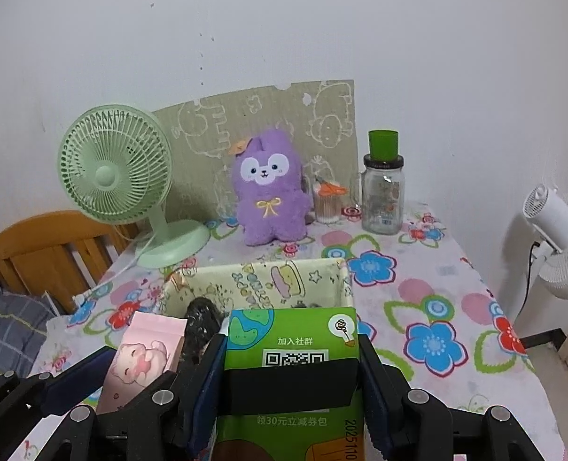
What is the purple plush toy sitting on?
The flower-patterned table

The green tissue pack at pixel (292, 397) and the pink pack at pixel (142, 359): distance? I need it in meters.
0.088

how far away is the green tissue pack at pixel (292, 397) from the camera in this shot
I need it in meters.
0.084

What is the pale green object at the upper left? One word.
Fan

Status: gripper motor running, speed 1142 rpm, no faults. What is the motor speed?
1142 rpm

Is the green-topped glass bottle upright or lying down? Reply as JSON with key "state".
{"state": "upright"}

